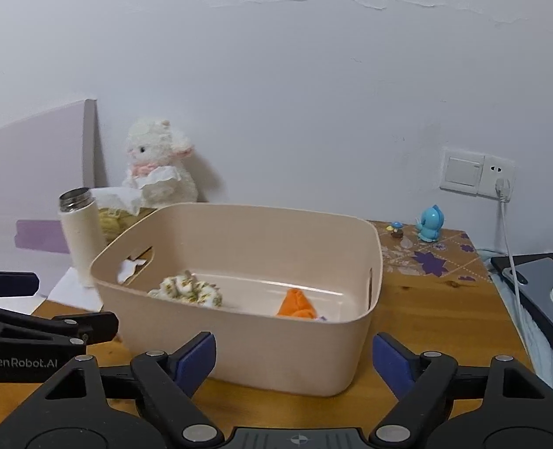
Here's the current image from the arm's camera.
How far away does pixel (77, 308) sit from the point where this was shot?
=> 424 mm
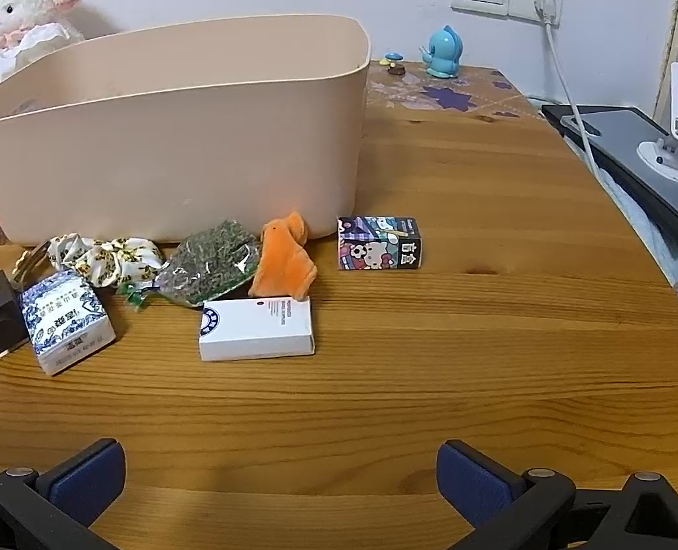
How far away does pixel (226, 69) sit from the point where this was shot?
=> 418 mm
